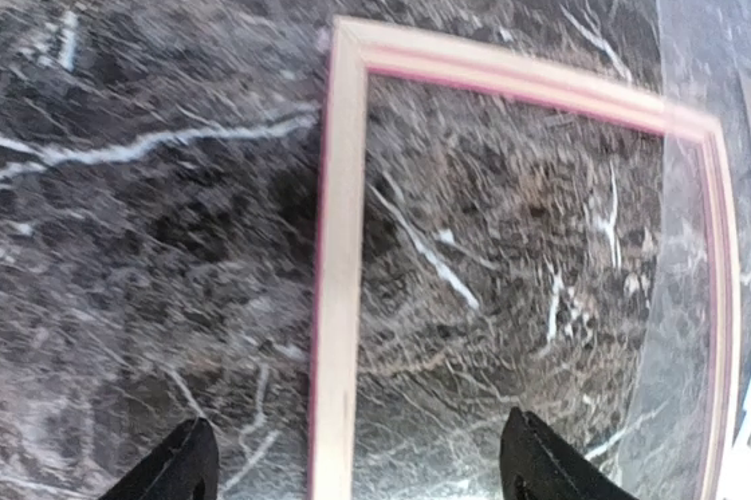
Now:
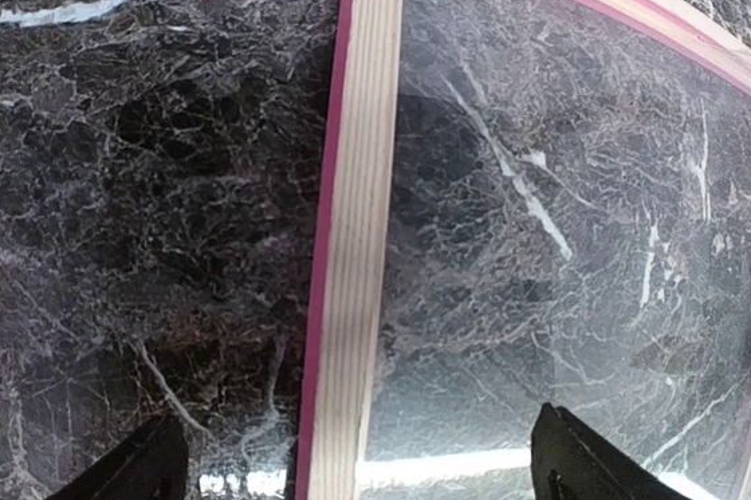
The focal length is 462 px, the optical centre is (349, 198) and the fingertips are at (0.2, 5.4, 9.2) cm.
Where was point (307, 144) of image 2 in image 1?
[277, 240]
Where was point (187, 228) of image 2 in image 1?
[202, 297]
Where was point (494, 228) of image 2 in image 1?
[411, 288]
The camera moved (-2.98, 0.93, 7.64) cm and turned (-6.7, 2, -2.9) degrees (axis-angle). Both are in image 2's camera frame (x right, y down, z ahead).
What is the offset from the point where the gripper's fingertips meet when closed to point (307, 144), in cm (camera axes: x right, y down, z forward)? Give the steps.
In image 1: (277, 240)
Lens distortion: small
Without the rotation = (277, 240) rotated by (6.7, -2, 2.9) degrees = (260, 182)
Parallax in x = 260 - 307 = -47 px
Pixels from centre = 260 - 349 = -89 px
Depth = (focal length · move right - pixels from centre · move ahead) / parallax = (462 · (-2.98) - (-89) · 7.64) / (-47) = (-1376.76 - (-679.96)) / (-47) = -696.8 / (-47) = 14.8 cm
Right of the camera = (x - centre x) · depth / focal length = (307 - 349) · 14.8 / 462 = -1.3 cm
Down from the camera = (y - centre y) · depth / focal length = (144 - 198) · 14.8 / 462 = -1.7 cm
Offset = (right, down, depth) - fingertips = (-1.3, -1.7, 14.8) - (0.2, 5.4, 9.2) = (-1.5, -7.1, 5.6) cm
Between the fingers? no
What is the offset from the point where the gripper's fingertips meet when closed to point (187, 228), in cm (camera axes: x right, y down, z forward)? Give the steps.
In image 1: (202, 297)
Lens distortion: small
Without the rotation = (202, 297) rotated by (6.7, -2, 2.9) degrees = (183, 235)
Parallax in y = 235 - 228 = 7 px, too small to triangulate
Depth ≈ 13.2 cm
Right of the camera ≈ -4.8 cm
Down from the camera ≈ 0.9 cm
Offset = (right, down, depth) - fingertips = (-4.8, 0.9, 13.2) - (0.2, 5.4, 9.2) = (-5.0, -4.5, 4.0) cm
Between the fingers? no
